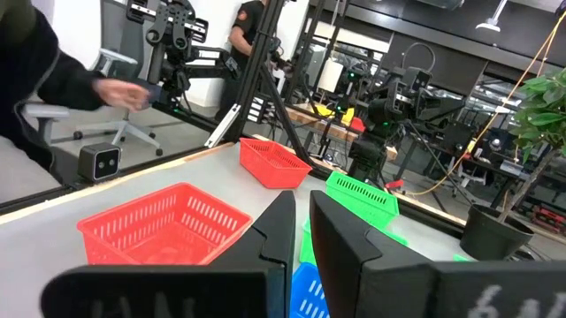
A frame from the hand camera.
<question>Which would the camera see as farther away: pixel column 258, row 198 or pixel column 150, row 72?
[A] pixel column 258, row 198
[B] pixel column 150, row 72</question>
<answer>B</answer>
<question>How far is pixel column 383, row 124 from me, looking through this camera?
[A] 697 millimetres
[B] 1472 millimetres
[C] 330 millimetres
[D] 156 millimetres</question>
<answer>A</answer>
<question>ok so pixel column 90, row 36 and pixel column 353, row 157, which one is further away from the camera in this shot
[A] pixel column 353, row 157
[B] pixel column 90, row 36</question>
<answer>B</answer>
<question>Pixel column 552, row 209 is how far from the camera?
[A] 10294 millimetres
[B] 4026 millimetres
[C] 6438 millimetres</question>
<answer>B</answer>
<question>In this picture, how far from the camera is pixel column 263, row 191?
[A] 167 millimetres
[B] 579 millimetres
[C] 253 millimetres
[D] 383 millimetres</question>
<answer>B</answer>
